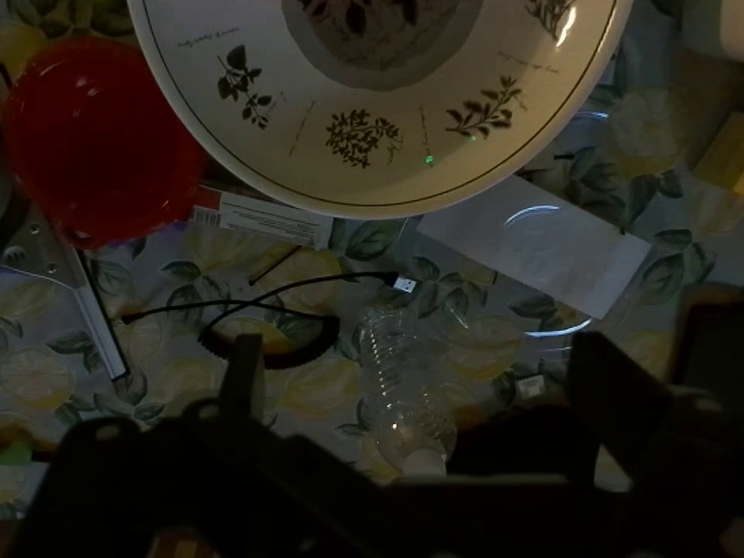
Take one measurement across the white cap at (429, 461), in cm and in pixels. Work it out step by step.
Actual size ≈ 2.6 cm
Edge pixels: (404, 461), (444, 462)
Size in the image = √((444 - 404)² + (462 - 461)²) = 40 px
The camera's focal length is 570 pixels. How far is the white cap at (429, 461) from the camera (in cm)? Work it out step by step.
Depth = focal length · actual size / size in the image = 570 · 2.6 / 40 = 37.0 cm
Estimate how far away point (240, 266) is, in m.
0.522
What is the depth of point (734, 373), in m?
0.543
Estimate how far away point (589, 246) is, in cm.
49.0
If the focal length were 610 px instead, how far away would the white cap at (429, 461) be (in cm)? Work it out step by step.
Depth = focal length · actual size / size in the image = 610 · 2.6 / 40 = 39.6 cm
